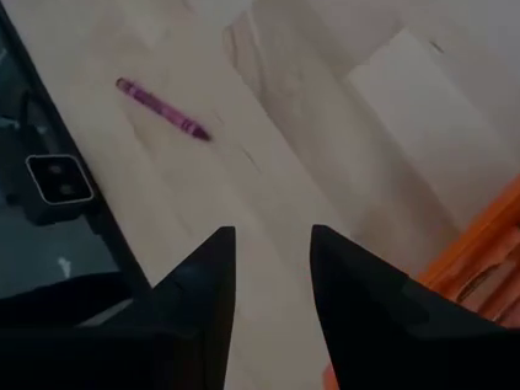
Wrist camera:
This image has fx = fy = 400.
Checking: how far is the purple crayon from my camera right now?
a. 42 cm
b. 20 cm
c. 61 cm
d. 29 cm
d
teleop check: sideways distance from claw to the purple crayon?
a. right 6 cm
b. left 6 cm
b
